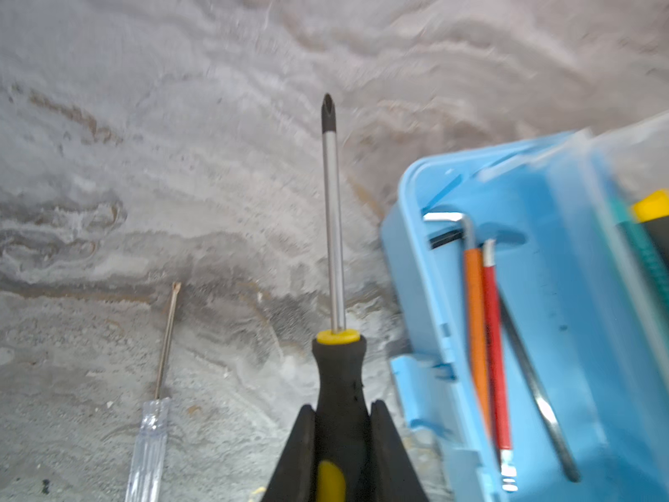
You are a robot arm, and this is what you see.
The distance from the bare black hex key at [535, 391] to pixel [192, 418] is 25.7 centimeters.
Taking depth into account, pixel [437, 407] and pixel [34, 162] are 32.0 centimeters apart.
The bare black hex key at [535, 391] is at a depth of 21.8 centimeters.
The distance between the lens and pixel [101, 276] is 19.9 centimeters.
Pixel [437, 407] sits 16.8 centimeters from the camera.
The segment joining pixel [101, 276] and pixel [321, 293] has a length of 15.3 centimeters.
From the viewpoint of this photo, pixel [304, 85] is 25.5 centimeters away.
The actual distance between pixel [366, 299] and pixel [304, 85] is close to 18.4 centimeters.
